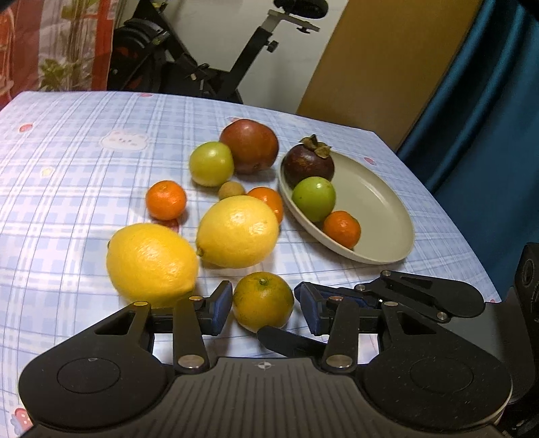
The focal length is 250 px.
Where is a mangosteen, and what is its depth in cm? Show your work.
Location: (308, 162)
Edge pixels: (281, 166), (330, 155)
Span in the image = √((330 - 281)² + (166 - 155)²) = 50 px
Physical span ≈ 5.9 cm
Depth = focal length × physical span / span in the image = 250 × 5.9 / 50 = 29.5 cm
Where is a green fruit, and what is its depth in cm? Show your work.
Location: (211, 163)
Edge pixels: (206, 142), (216, 187)
Span in the image = √((216 - 206)² + (187 - 142)²) = 46 px
Physical span ≈ 4.7 cm
Depth = focal length × physical span / span in the image = 250 × 4.7 / 46 = 25.5 cm
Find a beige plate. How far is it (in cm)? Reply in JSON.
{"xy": [381, 202], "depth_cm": 35.2}
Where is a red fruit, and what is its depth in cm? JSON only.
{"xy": [249, 145], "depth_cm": 26.2}
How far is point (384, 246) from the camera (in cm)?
29.2
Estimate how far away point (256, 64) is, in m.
1.118
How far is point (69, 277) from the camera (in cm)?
14.9
